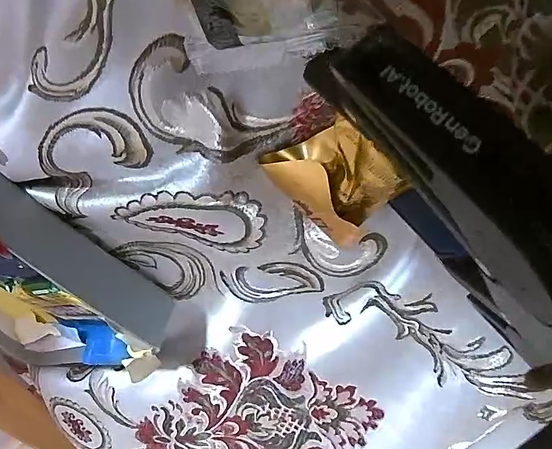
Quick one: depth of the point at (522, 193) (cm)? 10.9
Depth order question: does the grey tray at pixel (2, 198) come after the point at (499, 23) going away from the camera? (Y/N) Y
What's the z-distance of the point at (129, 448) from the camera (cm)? 42.7
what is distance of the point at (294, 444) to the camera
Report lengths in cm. 37.9
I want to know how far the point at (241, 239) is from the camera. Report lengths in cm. 27.1
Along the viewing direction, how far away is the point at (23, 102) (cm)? 22.4
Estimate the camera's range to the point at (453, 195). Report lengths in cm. 12.1
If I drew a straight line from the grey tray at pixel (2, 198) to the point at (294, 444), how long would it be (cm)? 26.0
